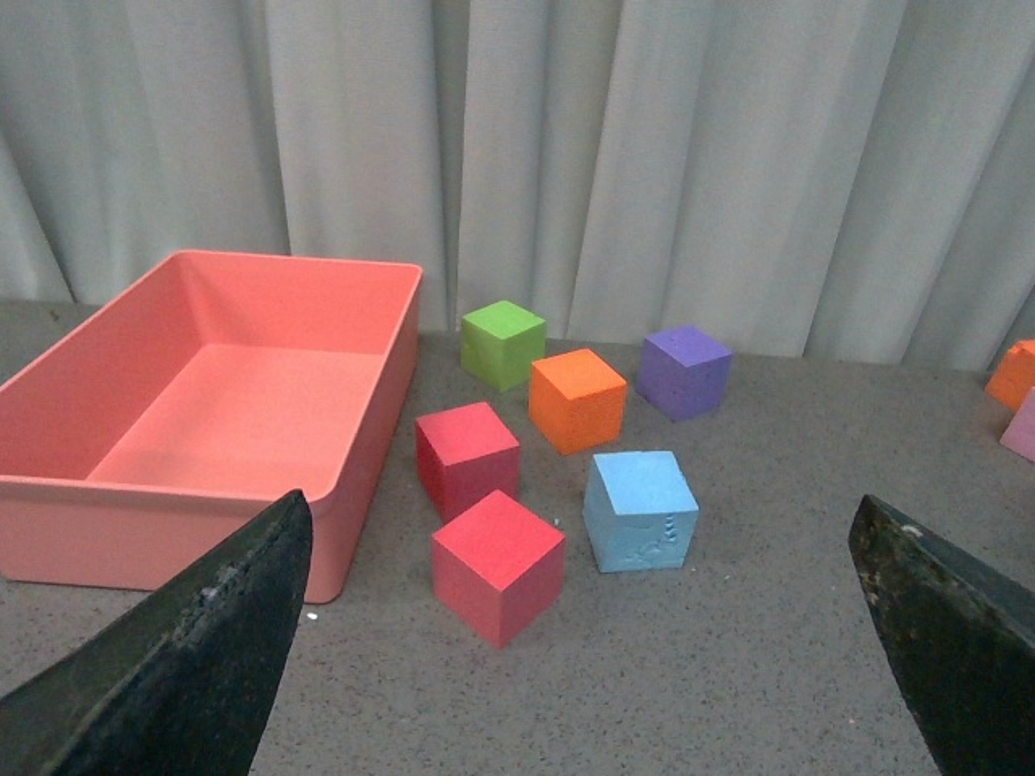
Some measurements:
Does the pink cube located at (497, 558) fit in 20 cm of space side to side? True or false?
Answer:
true
Measure the width of the purple cube located at (684, 367) from the image.
Answer:
8.0 cm
Who's farther from the camera here, the purple cube located at (684, 367) or the pink cube located at (497, 558)?
Answer:
the purple cube
